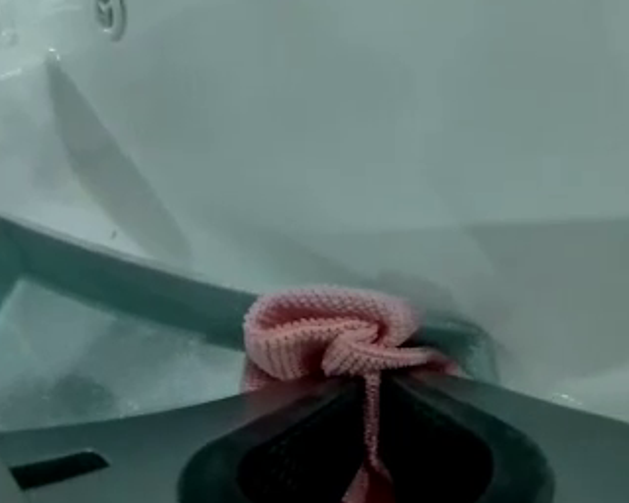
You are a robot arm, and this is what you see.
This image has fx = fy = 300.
**Question:** i need the depth for the scrubber @ (325, 329)
Give it in centimeters. Digits only.
**Answer:** 11.0

**Question:** How far off is the scrubber @ (325, 329) from pixel (272, 421), in centimeters? Digits only.
**Answer:** 4.1

**Question:** which one closer to camera, pixel (272, 421) or pixel (152, 213)?
**Answer:** pixel (272, 421)

**Question:** what is distance of pixel (189, 317) to the camera
Give it in centimeters. Digits only.
**Answer:** 11.2

